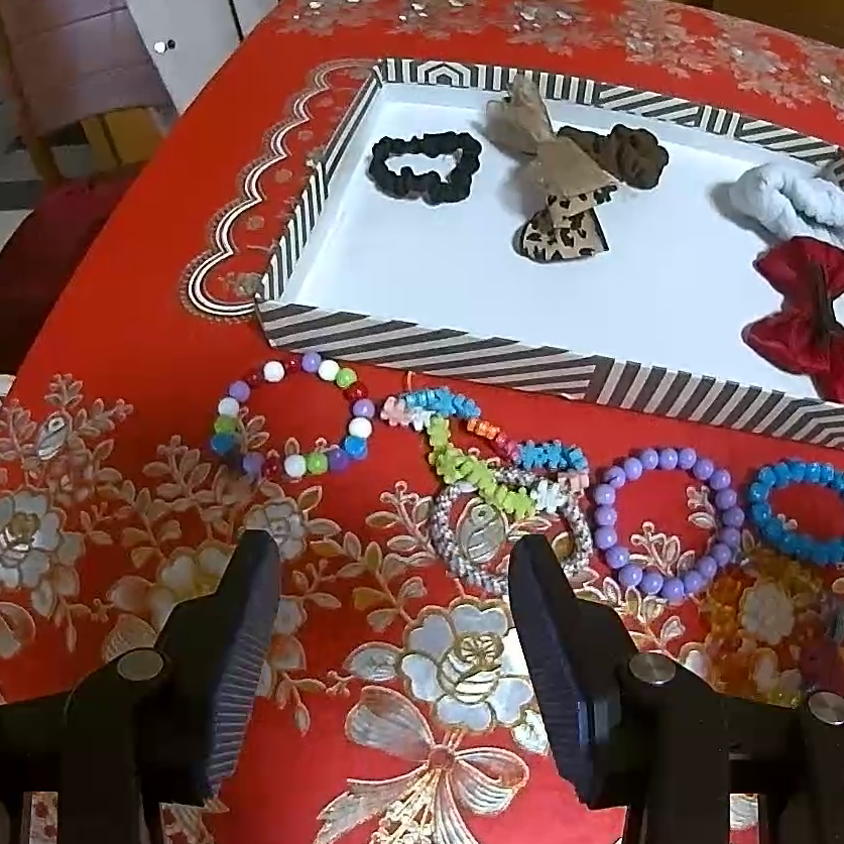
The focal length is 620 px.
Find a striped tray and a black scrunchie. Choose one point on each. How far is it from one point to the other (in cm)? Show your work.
Striped tray: pixel (436, 347), depth ≈ 25.6 cm
Black scrunchie: pixel (407, 183), depth ≈ 33.0 cm
Offset in the image plane ≈ 9.9 cm
Depth offset = 33.0 - 25.6 = 7.4 cm
Total distance = √(offset in the image plane² + depth offset²) = √(9.9² + 7.4²) = 12.4 cm
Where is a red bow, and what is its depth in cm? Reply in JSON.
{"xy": [805, 342], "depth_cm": 26.6}
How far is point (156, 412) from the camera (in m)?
0.278
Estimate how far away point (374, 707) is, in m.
0.207
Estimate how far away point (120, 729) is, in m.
0.064
